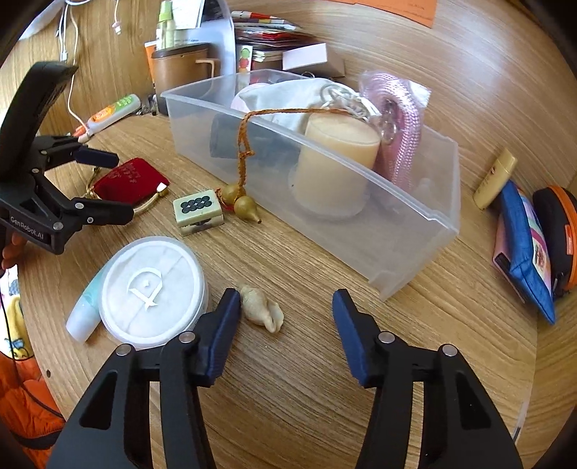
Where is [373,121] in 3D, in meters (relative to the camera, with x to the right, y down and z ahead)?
(0.064, -0.085, 0.135)

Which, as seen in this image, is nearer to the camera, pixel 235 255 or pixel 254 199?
pixel 235 255

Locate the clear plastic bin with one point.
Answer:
(396, 234)

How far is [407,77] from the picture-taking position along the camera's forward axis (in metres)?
0.22

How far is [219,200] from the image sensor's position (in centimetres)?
16.9

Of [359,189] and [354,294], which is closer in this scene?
[359,189]

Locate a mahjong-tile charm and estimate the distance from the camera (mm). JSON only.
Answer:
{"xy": [197, 209], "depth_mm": 148}

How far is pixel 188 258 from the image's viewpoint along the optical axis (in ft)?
0.36

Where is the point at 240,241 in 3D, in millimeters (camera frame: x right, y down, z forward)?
(-31, 1, 156)

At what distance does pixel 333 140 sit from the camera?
12.7 cm

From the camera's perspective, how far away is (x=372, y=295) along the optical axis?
0.14 meters

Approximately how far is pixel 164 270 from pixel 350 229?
0.10 metres

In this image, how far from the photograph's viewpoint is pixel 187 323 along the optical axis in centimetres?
9.0

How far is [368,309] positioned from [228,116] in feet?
0.51

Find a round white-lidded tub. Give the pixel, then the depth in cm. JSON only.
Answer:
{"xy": [150, 288], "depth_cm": 9.7}

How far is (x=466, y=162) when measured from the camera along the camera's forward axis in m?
0.24

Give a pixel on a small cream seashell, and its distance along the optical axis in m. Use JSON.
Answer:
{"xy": [260, 310], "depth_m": 0.113}

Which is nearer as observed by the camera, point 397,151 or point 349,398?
point 349,398

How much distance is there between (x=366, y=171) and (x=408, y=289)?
0.333 ft

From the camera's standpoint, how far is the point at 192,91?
182 millimetres

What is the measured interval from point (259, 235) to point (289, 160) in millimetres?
61
